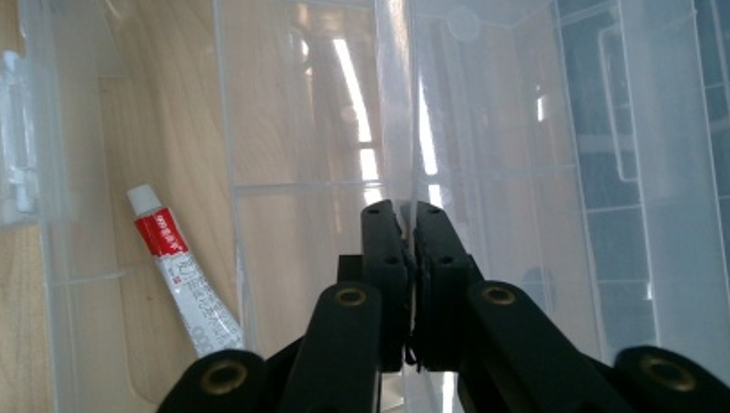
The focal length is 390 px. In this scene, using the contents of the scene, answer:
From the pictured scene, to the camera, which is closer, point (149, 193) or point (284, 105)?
point (149, 193)

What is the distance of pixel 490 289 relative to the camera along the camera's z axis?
74mm

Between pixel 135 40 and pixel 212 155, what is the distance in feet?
0.288

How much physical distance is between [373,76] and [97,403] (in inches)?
11.48

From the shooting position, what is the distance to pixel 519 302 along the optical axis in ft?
0.229

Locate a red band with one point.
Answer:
[162, 232]

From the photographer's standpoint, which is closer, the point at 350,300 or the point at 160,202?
the point at 350,300

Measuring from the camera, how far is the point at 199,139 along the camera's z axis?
10.41 inches

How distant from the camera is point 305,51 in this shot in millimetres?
298

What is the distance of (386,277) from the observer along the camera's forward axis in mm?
79

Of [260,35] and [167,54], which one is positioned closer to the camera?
[167,54]

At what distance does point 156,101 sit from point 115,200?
0.227 ft

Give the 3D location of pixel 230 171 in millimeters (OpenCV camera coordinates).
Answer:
(-93, -24, 271)

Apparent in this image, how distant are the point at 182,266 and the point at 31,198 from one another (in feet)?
0.325

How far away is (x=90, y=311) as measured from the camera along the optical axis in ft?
0.765

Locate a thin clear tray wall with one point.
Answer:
(395, 97)

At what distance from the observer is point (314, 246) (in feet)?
0.950

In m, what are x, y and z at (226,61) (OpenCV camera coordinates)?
(-0.098, -0.102, 0.275)

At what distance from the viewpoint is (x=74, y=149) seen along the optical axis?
0.772 feet
